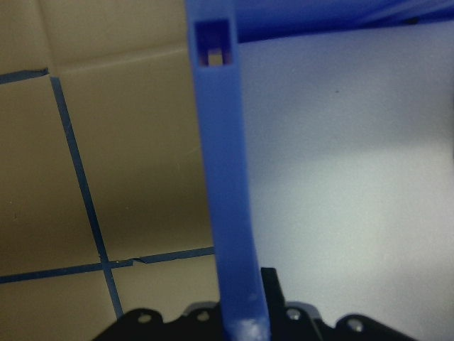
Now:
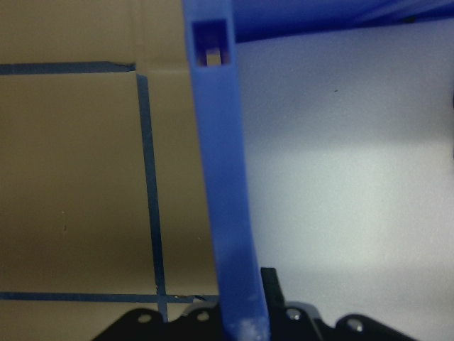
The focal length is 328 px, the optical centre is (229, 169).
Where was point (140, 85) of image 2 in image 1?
[54, 86]
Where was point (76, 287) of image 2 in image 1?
[32, 266]
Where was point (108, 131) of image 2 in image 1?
[36, 128]
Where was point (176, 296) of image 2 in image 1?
[117, 261]
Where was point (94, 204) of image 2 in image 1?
[35, 192]
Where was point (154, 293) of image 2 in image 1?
[99, 261]
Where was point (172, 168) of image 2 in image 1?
[93, 150]
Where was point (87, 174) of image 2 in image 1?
[25, 166]
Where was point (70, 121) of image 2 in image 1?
[4, 124]
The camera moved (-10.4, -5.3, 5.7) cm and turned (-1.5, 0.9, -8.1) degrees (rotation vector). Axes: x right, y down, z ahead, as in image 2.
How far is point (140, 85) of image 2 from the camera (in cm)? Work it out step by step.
In image 1: (54, 86)
Lens distortion: small
With the camera's turn undone = (54, 86) rotated by (1.5, -0.9, 8.1) degrees = (60, 51)
Shift in x = 60 - 140 = -80 px
Pixels from centre = 60 - 229 = -169 px
Depth = (focal length * move right - pixels from centre * move ahead) / shift = (328 * (-10.4) - (-169) * 5.7) / (-80) = (-3411.2 - (-963.3)) / (-80) = -2447.9 / (-80) = 30.6 cm
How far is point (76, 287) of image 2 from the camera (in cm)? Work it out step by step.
In image 1: (32, 266)
Lens distortion: small
With the camera's turn undone = (32, 266) rotated by (1.5, -0.9, 8.1) degrees = (15, 229)
Shift in x = 15 - 76 = -61 px
Pixels from centre = 15 - 229 = -214 px
Depth = (focal length * move right - pixels from centre * move ahead) / shift = (328 * (-10.4) - (-214) * 5.7) / (-61) = (-3411.2 - (-1219.8)) / (-61) = -2191.4 / (-61) = 35.9 cm
